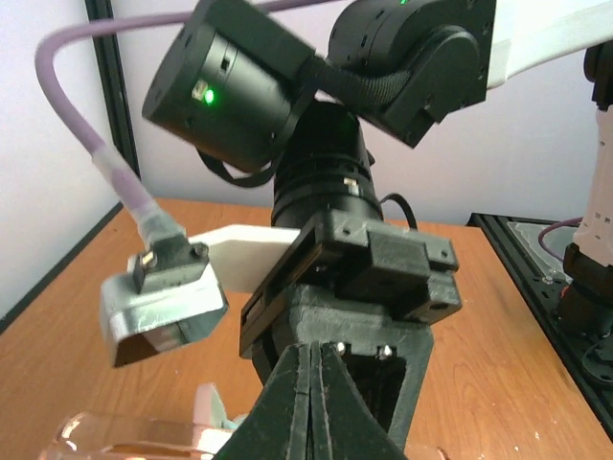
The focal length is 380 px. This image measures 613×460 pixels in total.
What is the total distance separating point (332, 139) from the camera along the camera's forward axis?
0.198 meters

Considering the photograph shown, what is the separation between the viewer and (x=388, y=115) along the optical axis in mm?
179

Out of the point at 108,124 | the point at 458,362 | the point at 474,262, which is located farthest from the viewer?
the point at 108,124

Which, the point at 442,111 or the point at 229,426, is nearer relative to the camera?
the point at 442,111

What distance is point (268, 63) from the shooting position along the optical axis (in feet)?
0.551

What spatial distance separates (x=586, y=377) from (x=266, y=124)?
506mm

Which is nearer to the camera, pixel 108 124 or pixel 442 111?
pixel 442 111

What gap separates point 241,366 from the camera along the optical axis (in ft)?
1.435

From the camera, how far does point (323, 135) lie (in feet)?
0.651

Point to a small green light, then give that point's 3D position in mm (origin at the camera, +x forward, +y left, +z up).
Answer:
(206,93), at (157, 41, 58)

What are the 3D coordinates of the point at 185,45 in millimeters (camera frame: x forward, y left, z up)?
(159, 50, 79)

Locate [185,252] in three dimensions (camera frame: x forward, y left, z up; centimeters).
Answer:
(12.8, 4.0, -0.7)

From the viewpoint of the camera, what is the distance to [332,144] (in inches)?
7.70

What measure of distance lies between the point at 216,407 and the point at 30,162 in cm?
44.1

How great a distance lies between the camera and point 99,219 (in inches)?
27.82

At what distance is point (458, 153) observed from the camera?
0.732 metres

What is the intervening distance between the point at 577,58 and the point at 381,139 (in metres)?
0.350

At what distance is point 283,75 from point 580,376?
0.513 m
